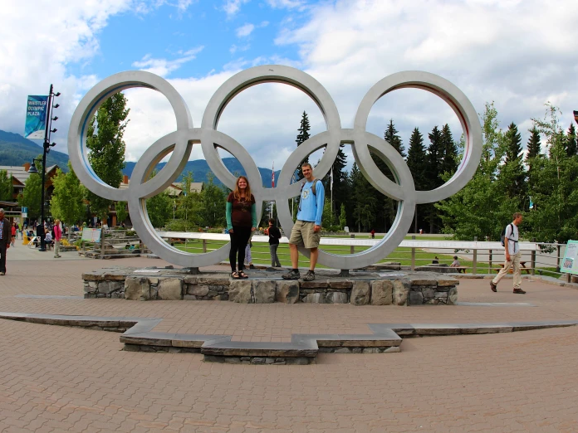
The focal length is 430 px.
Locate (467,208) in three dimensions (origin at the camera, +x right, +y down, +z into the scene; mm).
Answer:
(7628, -334, 18269)

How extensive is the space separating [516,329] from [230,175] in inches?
207

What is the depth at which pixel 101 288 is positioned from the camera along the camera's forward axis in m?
7.87

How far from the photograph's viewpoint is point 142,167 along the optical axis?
27.2 ft

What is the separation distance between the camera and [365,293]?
729cm

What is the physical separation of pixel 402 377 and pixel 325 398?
98 cm

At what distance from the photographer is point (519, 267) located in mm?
9772

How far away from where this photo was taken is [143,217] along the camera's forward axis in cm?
840

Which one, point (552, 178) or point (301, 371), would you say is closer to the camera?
point (301, 371)

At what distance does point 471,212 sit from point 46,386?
1726cm

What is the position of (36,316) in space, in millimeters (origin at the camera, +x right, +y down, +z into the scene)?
(-3681, 1463, 6381)

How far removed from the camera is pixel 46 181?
201 ft

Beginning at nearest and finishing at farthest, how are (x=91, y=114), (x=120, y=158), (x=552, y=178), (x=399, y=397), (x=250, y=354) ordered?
(x=399, y=397) < (x=250, y=354) < (x=91, y=114) < (x=552, y=178) < (x=120, y=158)

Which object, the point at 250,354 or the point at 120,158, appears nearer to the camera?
the point at 250,354

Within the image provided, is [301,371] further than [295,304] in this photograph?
No

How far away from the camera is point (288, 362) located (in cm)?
477

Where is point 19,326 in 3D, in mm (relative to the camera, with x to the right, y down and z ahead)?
(-3778, 1544, 6129)

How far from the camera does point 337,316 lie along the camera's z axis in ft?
21.0

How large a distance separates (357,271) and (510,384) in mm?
4499

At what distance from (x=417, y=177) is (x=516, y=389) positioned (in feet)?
164

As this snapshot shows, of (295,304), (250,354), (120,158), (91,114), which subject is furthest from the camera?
(120,158)

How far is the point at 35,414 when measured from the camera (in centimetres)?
342

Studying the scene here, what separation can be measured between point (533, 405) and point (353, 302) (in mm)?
3732
